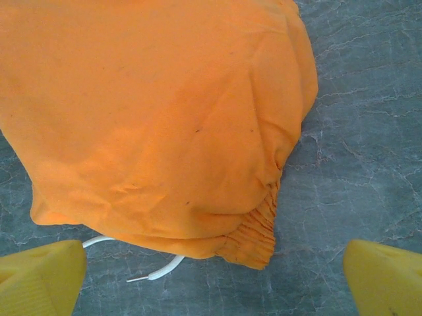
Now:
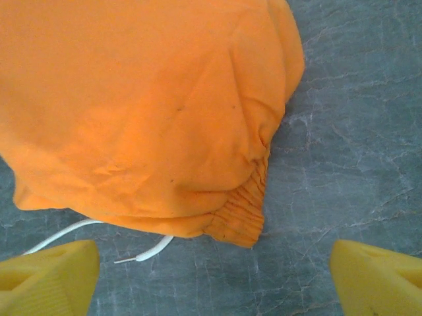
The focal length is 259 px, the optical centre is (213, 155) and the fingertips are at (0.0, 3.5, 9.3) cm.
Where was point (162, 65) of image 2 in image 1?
[182, 85]
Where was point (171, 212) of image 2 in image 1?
[185, 233]
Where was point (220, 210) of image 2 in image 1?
[234, 232]
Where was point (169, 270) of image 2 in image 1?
[182, 290]
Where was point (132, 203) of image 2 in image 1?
[147, 222]
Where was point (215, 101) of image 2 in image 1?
[234, 123]
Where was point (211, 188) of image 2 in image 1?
[226, 211]
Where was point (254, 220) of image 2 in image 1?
[266, 243]
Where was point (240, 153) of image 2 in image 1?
[255, 176]
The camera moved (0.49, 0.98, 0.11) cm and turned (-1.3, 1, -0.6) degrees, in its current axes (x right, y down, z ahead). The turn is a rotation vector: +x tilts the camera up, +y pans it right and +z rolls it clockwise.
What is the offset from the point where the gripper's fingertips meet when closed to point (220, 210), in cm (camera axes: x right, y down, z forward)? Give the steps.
In image 1: (234, 232)
Lens distortion: small
Corrected for the turn = (234, 232) rotated by (1.3, -1, 0.6) degrees = (229, 226)
Shift in y = 226 - 210 = 16 px
Pixels from centre = 226 - 155 = 71 px
Depth = (focal length · move down - pixels from centre · move ahead) / shift = (259 · 0.98 - 71 · 0.11) / 16 = (253.82 - 7.81) / 16 = 246.01 / 16 = 15.4 cm
Right of the camera = (x - centre x) · depth / focal length = (220 - 213) · 15.4 / 259 = 0.4 cm
Down from the camera = (y - centre y) · depth / focal length = (210 - 155) · 15.4 / 259 = 3.3 cm
From the fingertips = (right, down, depth) - fingertips = (0.4, 3.3, 15.4) - (0.0, 3.5, 9.3) = (0.4, -0.2, 6.1) cm
Is that point where the fingertips would close? no
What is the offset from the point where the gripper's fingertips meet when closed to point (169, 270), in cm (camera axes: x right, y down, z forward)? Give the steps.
In image 1: (182, 290)
Lens distortion: small
Corrected for the turn = (182, 290) rotated by (1.3, -1, 0.6) degrees = (176, 283)
Shift in y = 283 - 270 = 13 px
Pixels from centre = 283 - 155 = 128 px
Depth = (focal length · move down - pixels from centre · move ahead) / shift = (259 · 0.98 - 128 · 0.11) / 13 = (253.82 - 14.08) / 13 = 239.74 / 13 = 18.4 cm
Right of the camera = (x - centre x) · depth / focal length = (169 - 213) · 18.4 / 259 = -3.1 cm
Down from the camera = (y - centre y) · depth / focal length = (270 - 155) · 18.4 / 259 = 8.2 cm
From the fingertips = (right, down, depth) - fingertips = (-3.1, 8.2, 18.4) - (0.0, 3.5, 9.3) = (-3.1, 4.7, 9.1) cm
Is that point where the fingertips would close? no
